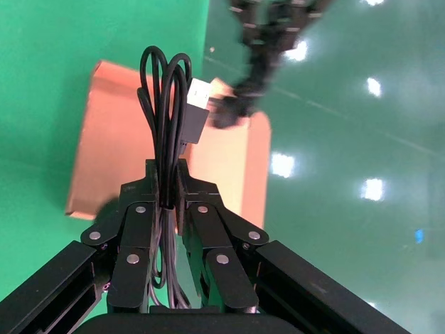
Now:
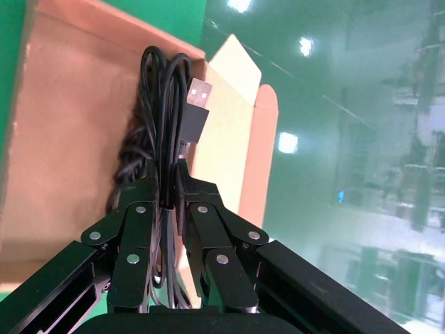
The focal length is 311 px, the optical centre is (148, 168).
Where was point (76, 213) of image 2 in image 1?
[117, 190]
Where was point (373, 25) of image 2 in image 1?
[372, 59]
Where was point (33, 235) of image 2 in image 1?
[92, 200]
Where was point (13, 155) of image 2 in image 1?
[82, 153]
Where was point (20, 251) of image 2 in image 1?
[84, 208]
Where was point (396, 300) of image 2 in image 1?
out of view
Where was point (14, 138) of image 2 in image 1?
[83, 143]
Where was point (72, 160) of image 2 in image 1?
[115, 158]
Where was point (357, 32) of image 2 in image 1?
[353, 66]
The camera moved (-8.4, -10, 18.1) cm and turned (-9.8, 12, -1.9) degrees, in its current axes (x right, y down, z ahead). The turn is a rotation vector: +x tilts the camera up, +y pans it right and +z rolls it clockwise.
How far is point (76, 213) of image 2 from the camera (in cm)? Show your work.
Match in image 1: (117, 190)
Lens distortion: small
Corrected for the turn = (117, 190) rotated by (9.8, -12, 1.9) degrees = (49, 134)
Parallax in y = 134 - 213 = -79 px
Pixels from centre = 134 - 168 = -34 px
Depth = (focal length × move down - pixels from centre × move ahead) / parallax = (311 × (-10) - (-34) × 18.1) / (-79) = (-3110 - (-615.4)) / (-79) = -2494.6 / (-79) = 31.6 cm
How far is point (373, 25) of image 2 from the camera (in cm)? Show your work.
Match in image 1: (372, 59)
Lens distortion: small
Corrected for the turn = (372, 59) rotated by (9.8, -12, 1.9) degrees = (300, 19)
Parallax in x = 300 - 373 = -73 px
Pixels from centre = 300 - 148 = 152 px
Depth = (focal length × move right - pixels from centre × move ahead) / parallax = (311 × (-8.4) - 152 × 18.1) / (-73) = (-2612.4 - 2751.2) / (-73) = -5363.6 / (-73) = 73.5 cm
